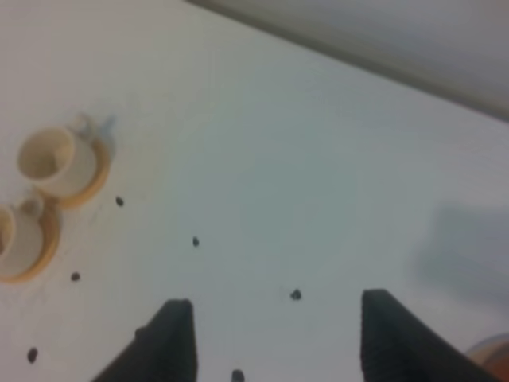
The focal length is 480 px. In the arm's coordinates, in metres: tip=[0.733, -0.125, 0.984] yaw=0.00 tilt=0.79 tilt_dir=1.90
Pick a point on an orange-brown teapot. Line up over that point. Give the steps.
Orange-brown teapot: pixel (495, 352)
Where the gripper would land: (356, 346)
Error right in the image: about 0.090 m
Error up in the image: about -0.005 m
Image right, in the arm's axes = (cos(yaw), sin(yaw)) = (cos(0.00), sin(0.00)) = (1.000, 0.000)
Image up, in the arm's axes = (-sin(yaw), cos(yaw)) = (0.000, 1.000)
Move = error right * image right + error up * image up = 0.090 * (1.000, 0.000) + (-0.005) * (0.000, 1.000) = (0.090, -0.005) m
Target = tip + move = (0.733, -0.125) + (0.090, -0.005) = (0.823, -0.130) m
Distance to move = sqrt(0.090^2 + (-0.005)^2) = 0.090 m
Lined up to begin with (within 0.02 m)? 0.090 >= 0.02, so no
